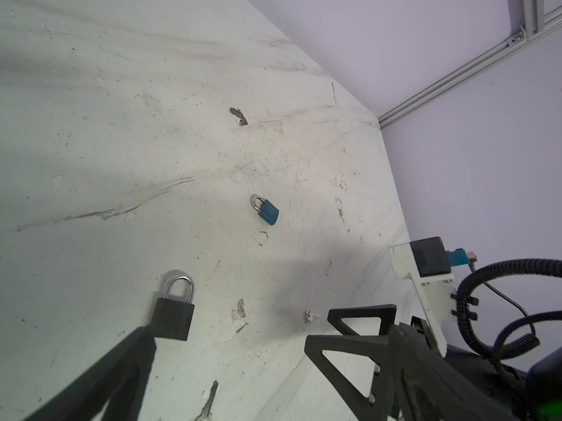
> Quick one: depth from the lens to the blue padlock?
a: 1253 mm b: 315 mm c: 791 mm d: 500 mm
b
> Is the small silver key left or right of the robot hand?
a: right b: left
b
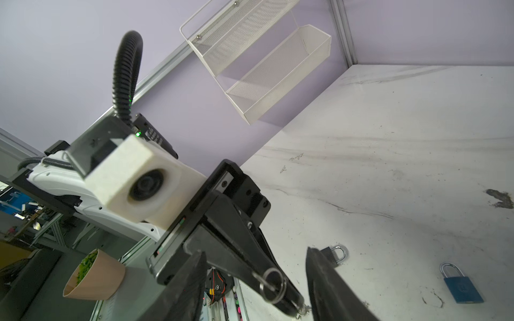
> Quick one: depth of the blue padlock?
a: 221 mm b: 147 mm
a
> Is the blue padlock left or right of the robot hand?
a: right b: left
a
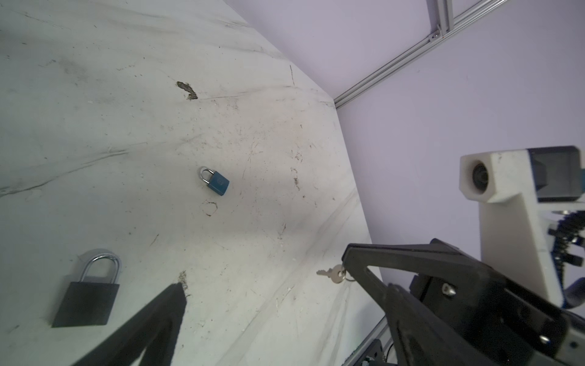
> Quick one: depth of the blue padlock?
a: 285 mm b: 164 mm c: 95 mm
a
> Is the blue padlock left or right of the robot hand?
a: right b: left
b
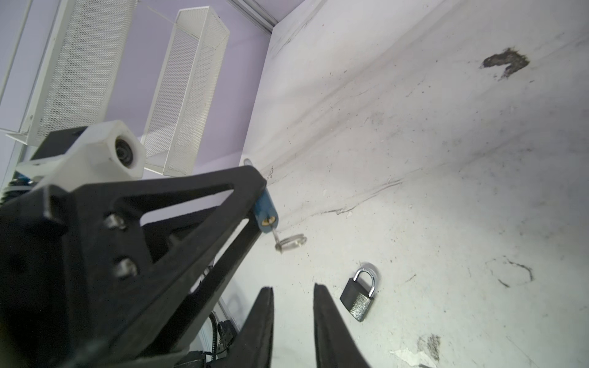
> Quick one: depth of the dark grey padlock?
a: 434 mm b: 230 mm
b
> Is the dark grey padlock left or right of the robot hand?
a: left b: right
b
